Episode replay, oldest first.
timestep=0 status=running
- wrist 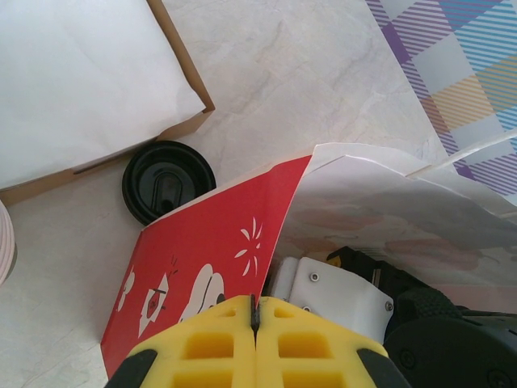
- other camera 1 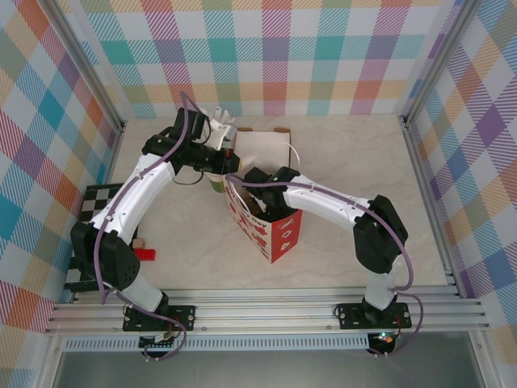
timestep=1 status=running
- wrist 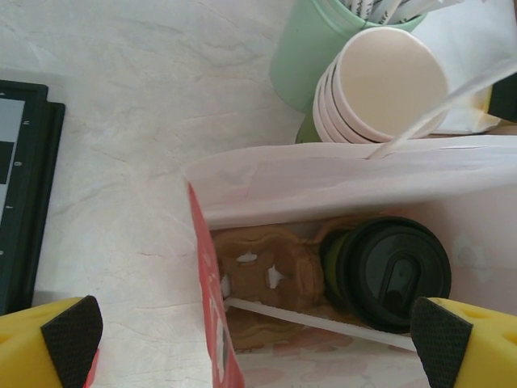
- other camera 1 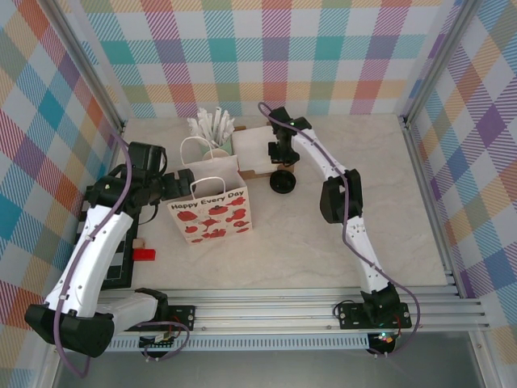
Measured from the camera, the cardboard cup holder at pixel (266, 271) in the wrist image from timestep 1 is 319 millimeters away.
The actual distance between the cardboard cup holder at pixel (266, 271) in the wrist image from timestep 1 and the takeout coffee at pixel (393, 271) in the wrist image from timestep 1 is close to 127 millimeters.
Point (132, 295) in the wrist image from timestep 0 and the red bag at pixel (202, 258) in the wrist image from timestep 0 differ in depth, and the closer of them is the red bag at pixel (202, 258) in the wrist image from timestep 0.
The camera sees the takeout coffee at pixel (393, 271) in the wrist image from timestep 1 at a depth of 232 millimeters.
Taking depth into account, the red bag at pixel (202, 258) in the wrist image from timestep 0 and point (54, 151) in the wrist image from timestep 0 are 190 millimeters apart.
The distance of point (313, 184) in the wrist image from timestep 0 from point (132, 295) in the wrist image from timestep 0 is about 160 millimeters.
